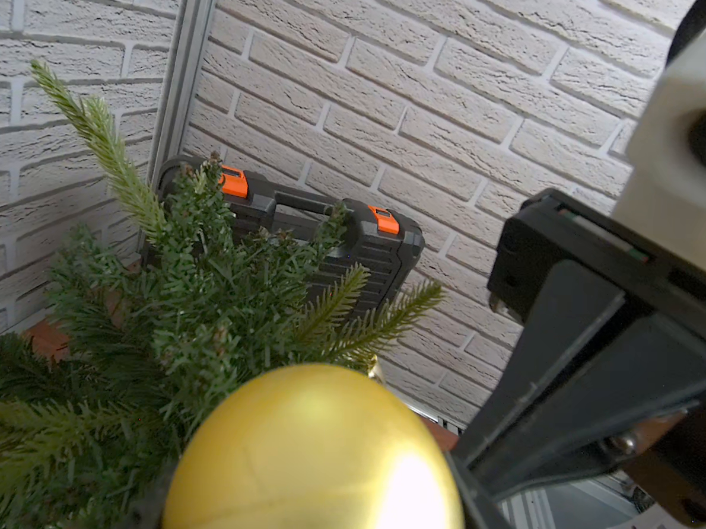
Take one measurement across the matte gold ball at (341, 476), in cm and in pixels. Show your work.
Physical span ≈ 5.6 cm
Edge pixels: (174, 476), (451, 476)
Span in pixels = 451 - 174 = 277 px
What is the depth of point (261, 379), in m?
0.094
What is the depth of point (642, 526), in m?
0.420
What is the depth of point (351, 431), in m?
0.077
